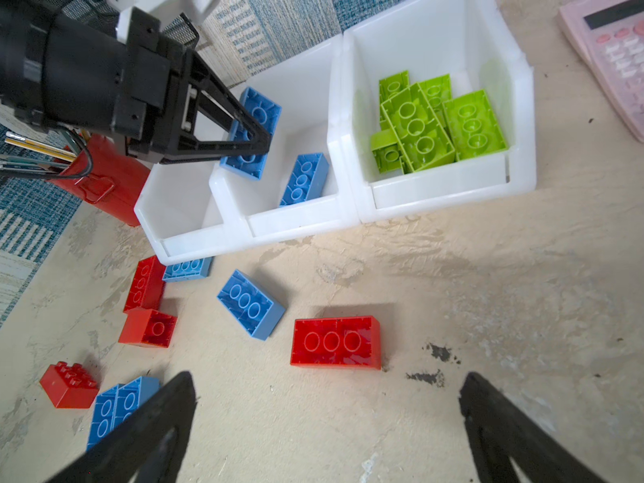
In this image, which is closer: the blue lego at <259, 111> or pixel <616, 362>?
Pixel <616, 362>.
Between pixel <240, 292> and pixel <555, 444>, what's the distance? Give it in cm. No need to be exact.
23 centimetres.
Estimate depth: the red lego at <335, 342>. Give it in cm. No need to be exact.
20 centimetres.
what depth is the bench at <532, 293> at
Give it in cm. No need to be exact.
17 centimetres.
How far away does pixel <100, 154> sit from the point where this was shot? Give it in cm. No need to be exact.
38 centimetres.
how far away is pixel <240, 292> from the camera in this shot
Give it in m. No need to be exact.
0.26 metres.
